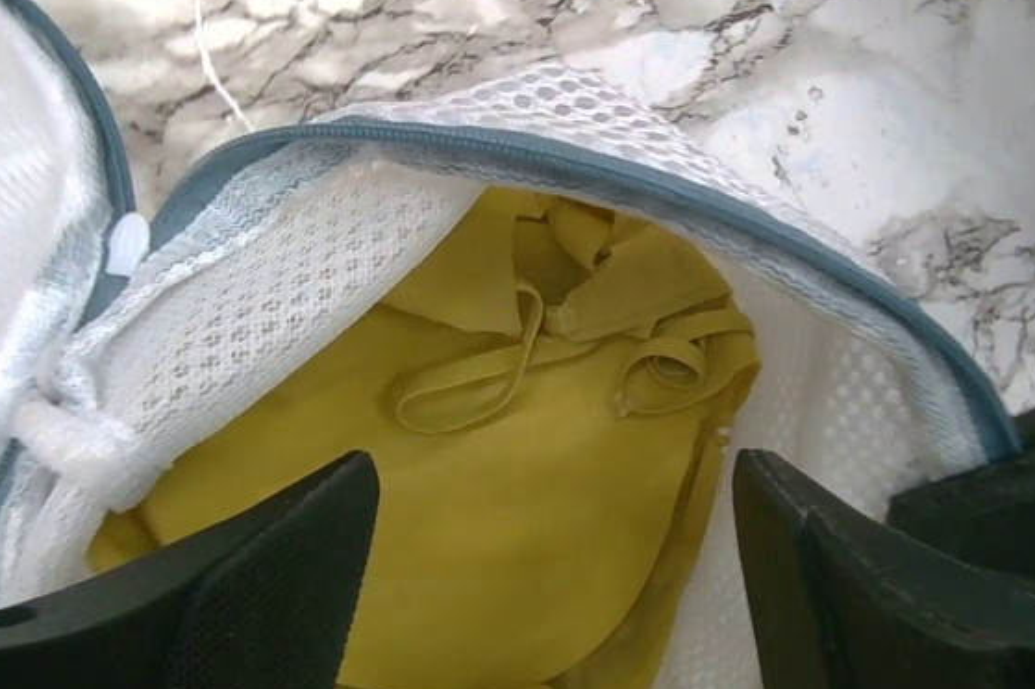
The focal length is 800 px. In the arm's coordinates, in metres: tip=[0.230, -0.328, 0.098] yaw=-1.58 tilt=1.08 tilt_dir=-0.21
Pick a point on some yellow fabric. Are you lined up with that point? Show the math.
Yellow fabric: at (534, 384)
Going straight down, the gripper lands at: (482, 478)
Error right in the image ≈ 0.013 m
Error up in the image ≈ 0.024 m
Image right, in the arm's axes = (cos(yaw), sin(yaw)) = (cos(-1.58), sin(-1.58)) = (-0.009, -1.000)
Image up, in the arm's axes = (-sin(yaw), cos(yaw)) = (1.000, -0.009)
Move = error right · image right + error up · image up = 0.013 · (-0.009, -1.000) + 0.024 · (1.000, -0.009) = (0.024, -0.013) m
New position = tip + move = (0.230, -0.328) + (0.024, -0.013) = (0.254, -0.341) m
Length of the move = √(0.024² + (-0.013)²) = 0.027 m
Lined up (within 0.02 m)? 0.027 ≥ 0.02, so no
